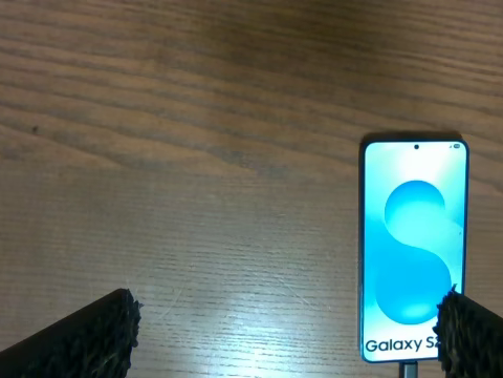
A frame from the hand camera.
Measured at the fingertips, my distance to the phone at pixel (415, 166) is 0.17 metres.
